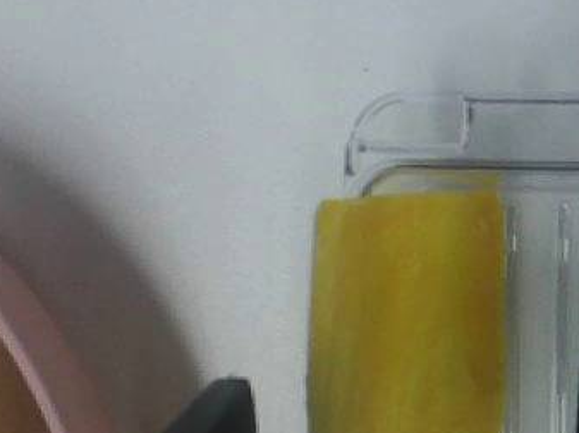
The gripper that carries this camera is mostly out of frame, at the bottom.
Given the gripper's current pointing direction, how far ahead of the fingertips is the slice near (406, 359) (centimetres)? Just the number.

2.5

